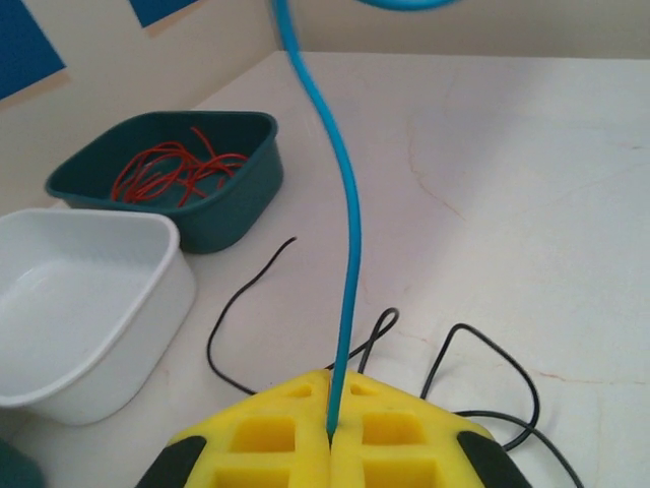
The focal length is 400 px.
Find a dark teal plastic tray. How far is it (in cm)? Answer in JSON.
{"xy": [213, 223], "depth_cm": 34.5}
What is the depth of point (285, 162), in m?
0.465
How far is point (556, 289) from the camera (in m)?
0.271
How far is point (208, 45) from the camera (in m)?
0.660
